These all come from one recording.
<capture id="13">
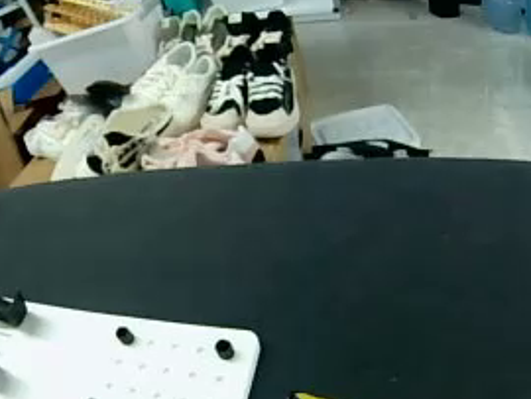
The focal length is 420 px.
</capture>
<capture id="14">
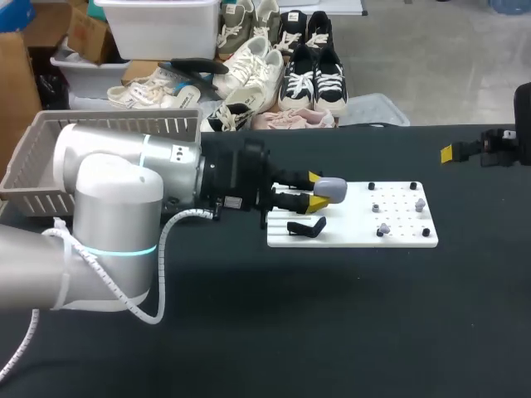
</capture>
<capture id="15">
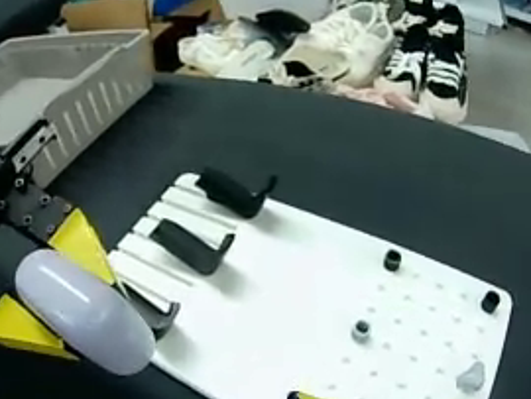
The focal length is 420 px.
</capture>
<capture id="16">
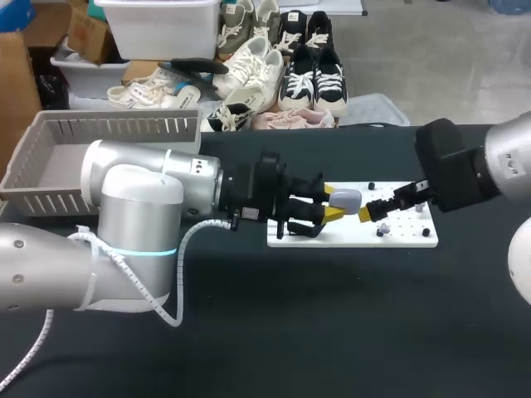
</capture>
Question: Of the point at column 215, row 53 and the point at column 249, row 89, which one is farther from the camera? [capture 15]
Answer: point at column 215, row 53

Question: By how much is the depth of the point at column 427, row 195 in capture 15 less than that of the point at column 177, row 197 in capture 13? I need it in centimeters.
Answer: 6.6

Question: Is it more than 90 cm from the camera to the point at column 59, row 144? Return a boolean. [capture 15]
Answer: False

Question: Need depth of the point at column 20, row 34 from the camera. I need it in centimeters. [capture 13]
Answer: 297.1

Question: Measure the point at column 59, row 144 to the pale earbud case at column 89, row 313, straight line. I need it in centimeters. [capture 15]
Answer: 34.7

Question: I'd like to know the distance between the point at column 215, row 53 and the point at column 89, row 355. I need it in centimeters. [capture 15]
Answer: 99.3

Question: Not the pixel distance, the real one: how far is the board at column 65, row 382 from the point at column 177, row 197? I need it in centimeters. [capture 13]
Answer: 21.3

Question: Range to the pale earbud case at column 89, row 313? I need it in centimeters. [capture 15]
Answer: 11.4

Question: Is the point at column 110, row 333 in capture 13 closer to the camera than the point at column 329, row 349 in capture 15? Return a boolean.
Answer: False

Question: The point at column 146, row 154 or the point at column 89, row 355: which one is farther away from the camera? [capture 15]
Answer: point at column 146, row 154

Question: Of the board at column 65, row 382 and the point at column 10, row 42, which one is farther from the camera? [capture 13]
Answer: point at column 10, row 42

